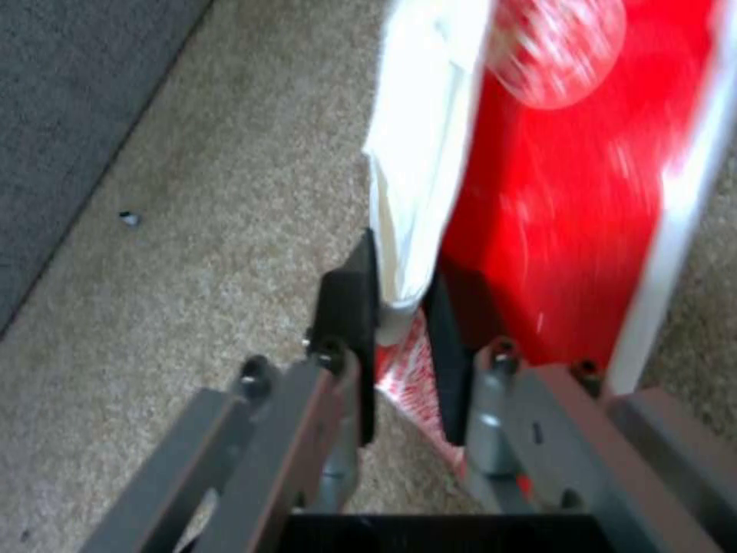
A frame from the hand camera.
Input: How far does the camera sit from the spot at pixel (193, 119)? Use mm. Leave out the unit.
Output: 185
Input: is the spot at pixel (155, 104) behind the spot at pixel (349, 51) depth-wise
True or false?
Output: true
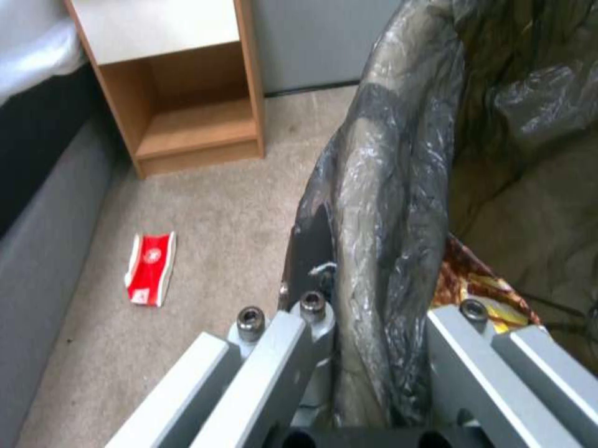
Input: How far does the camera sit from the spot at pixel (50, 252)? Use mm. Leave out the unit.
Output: 639
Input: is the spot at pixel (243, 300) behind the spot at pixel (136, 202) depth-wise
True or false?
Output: false
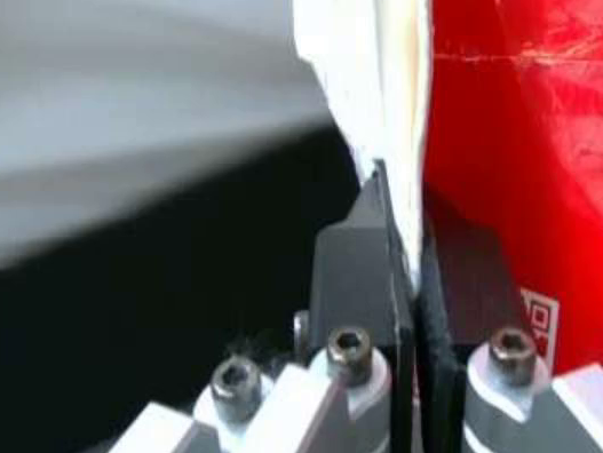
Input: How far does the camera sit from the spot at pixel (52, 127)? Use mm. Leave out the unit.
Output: 273
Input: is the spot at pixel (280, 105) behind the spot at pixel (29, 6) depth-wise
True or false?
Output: true
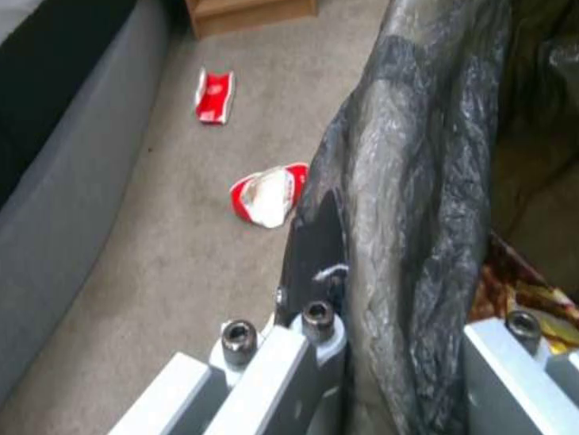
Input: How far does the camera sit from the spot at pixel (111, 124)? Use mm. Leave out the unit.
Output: 845
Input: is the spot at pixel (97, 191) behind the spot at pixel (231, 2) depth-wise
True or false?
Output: false
